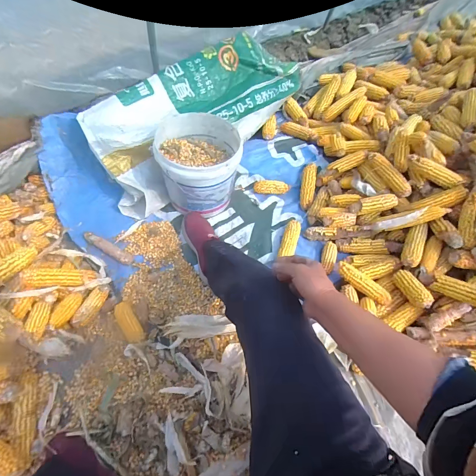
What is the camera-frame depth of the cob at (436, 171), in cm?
88.2
